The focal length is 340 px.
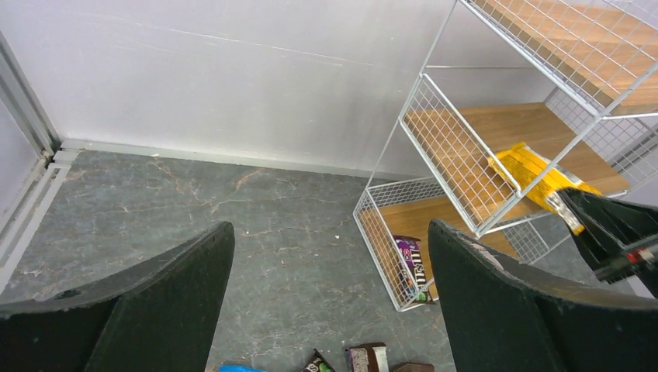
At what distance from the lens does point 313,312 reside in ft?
1.686

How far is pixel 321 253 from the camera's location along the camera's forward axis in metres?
0.579

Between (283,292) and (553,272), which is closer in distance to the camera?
(283,292)

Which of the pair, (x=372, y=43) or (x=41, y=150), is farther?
(x=41, y=150)

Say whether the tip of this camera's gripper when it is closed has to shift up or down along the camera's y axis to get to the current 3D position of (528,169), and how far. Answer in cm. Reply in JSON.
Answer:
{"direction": "up", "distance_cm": 3.9}

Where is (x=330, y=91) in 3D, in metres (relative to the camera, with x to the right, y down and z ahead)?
(-0.007, -0.167, 0.586)

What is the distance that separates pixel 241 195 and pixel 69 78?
32.6 cm

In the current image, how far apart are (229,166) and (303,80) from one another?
22.3 centimetres

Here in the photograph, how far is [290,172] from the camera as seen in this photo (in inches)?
26.66

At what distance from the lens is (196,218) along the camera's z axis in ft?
1.859

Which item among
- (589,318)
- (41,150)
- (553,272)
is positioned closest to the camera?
(589,318)

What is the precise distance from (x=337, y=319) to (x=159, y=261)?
459 millimetres

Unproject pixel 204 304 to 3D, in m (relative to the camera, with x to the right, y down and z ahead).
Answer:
(-0.044, 0.040, 0.113)

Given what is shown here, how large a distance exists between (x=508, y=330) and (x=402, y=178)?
0.688 meters

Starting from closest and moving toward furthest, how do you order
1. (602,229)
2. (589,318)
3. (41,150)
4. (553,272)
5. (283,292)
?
1. (589,318)
2. (602,229)
3. (283,292)
4. (41,150)
5. (553,272)

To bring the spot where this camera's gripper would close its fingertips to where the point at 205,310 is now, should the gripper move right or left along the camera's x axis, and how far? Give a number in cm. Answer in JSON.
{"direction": "left", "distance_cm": 4.2}

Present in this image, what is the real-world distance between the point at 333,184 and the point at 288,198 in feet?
0.334

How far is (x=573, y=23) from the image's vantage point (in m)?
0.268

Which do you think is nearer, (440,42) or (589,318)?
(589,318)

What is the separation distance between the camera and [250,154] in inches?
26.66

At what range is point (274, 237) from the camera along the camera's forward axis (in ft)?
1.898

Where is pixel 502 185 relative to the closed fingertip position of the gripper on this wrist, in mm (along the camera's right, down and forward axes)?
(196, -20, 235)

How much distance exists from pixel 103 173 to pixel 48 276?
0.188 m

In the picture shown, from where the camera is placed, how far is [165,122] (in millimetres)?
605

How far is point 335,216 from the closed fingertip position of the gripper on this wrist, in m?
0.488

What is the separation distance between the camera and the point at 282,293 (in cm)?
52.1

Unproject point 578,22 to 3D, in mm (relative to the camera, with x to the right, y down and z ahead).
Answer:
(196, -132, 266)
